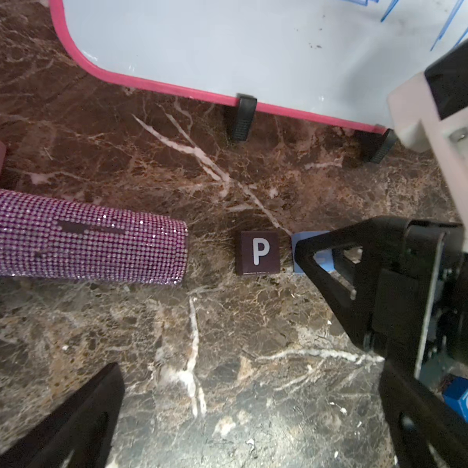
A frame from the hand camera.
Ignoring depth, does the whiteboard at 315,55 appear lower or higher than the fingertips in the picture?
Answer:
higher
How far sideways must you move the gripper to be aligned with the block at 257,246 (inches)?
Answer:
0.2 inches right
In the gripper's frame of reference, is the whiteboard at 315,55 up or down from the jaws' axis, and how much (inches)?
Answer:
4.1 inches up
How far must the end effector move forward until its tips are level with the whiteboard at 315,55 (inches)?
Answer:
~5.7 inches
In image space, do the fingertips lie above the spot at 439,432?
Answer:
yes
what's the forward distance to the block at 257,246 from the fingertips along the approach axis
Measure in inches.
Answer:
~3.8 inches
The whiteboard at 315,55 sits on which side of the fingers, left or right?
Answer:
right
